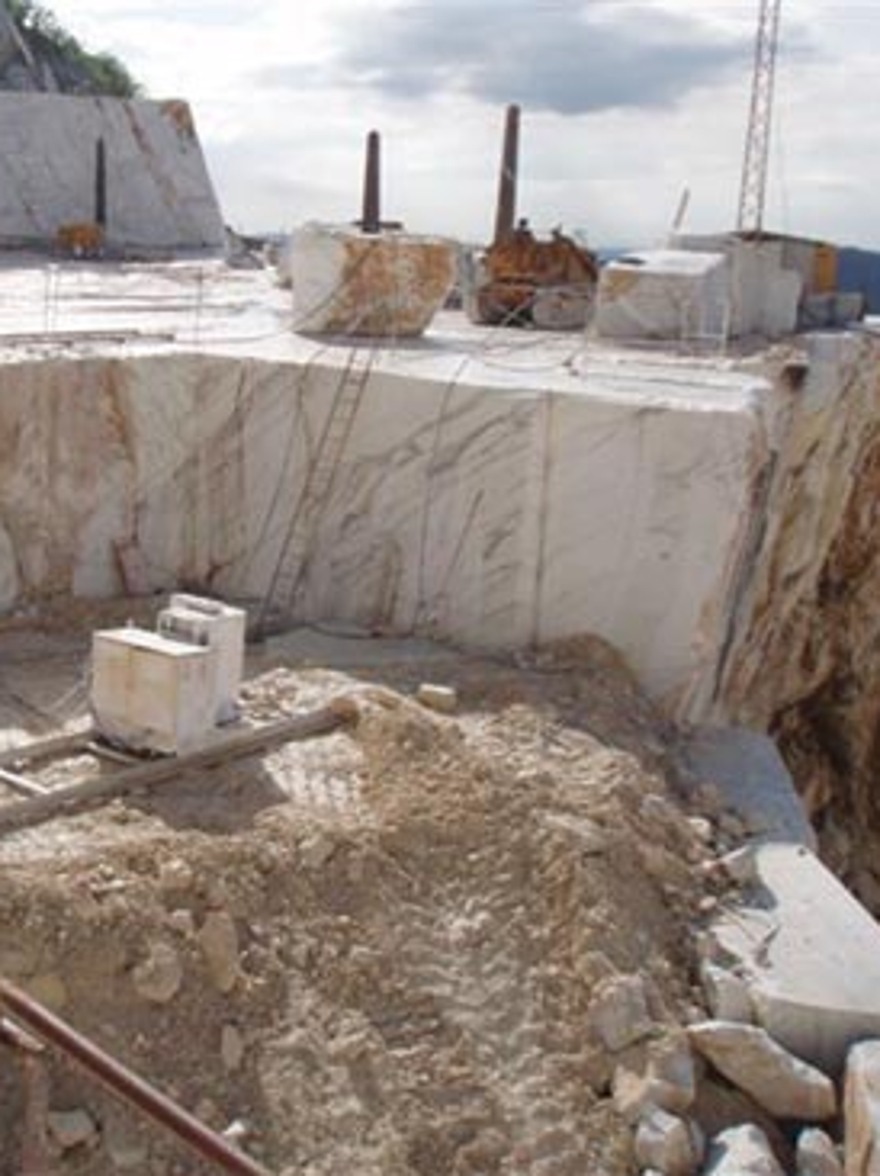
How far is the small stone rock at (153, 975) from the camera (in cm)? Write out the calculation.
Endpoints: (157, 939), (157, 1004)
True size ~ 27.7 cm
Size in the image = 1004 - 939 = 65 px
Focal length ~ 1710 px
Distance = focal length * true size / size in the image = 1710 * 27.7 / 65 = 728.7 cm
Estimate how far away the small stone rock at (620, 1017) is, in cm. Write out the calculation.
Endpoints: (620, 973), (620, 1051)
True size ~ 33.8 cm
Size in the image = 1051 - 973 = 78 px
Distance = focal length * true size / size in the image = 1710 * 33.8 / 78 = 741.0 cm
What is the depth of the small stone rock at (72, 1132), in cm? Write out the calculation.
Endpoints: (48, 1130), (97, 1130)
True size ~ 19.2 cm
Size in the image = 97 - 48 = 49 px
Distance = focal length * true size / size in the image = 1710 * 19.2 / 49 = 670.0 cm
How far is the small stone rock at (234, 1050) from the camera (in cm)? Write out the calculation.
Endpoints: (232, 1024), (231, 1069)
True size ~ 18.9 cm
Size in the image = sqrt((232 - 231)**2 + (1069 - 1024)**2) = 45 px
Distance = focal length * true size / size in the image = 1710 * 18.9 / 45 = 718.2 cm
